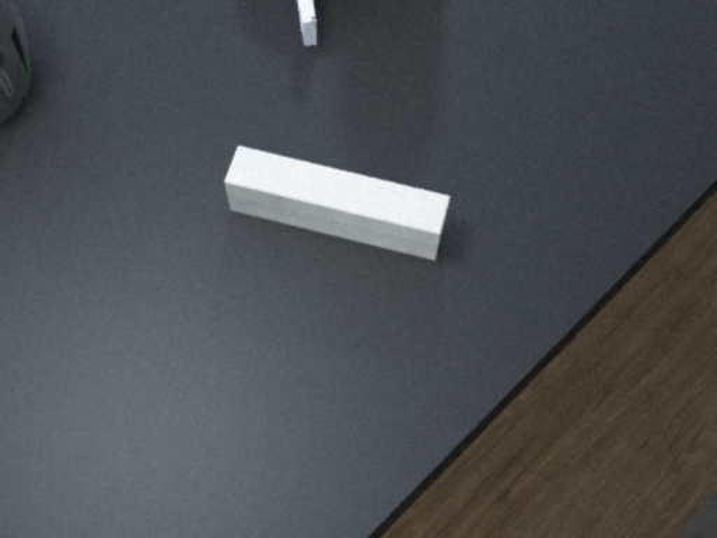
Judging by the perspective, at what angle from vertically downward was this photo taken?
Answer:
approx. 26 degrees
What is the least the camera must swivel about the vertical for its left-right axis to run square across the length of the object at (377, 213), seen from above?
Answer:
approx. 77 degrees
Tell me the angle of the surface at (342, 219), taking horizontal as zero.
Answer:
approx. 90 degrees
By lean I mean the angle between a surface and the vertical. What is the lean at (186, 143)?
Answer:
approx. 90 degrees
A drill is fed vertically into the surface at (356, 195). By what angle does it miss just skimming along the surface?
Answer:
approx. 90 degrees
